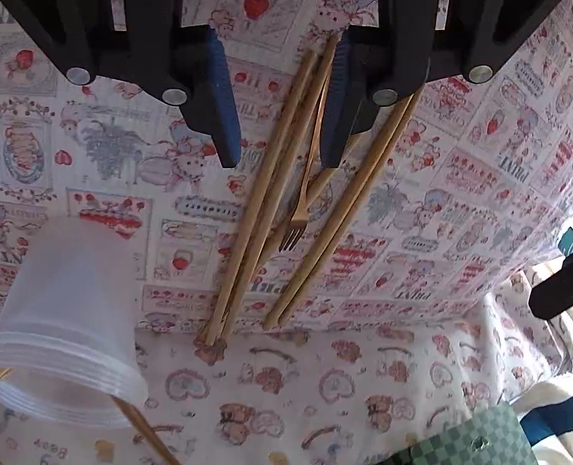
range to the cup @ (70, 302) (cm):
12.3
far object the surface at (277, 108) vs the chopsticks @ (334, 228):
chopsticks @ (334, 228)
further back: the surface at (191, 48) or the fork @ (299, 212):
fork @ (299, 212)
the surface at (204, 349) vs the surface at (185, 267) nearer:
surface at (185, 267)
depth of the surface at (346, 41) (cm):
6.8
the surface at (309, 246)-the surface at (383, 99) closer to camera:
surface at (383, 99)
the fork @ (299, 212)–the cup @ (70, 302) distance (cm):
14.0
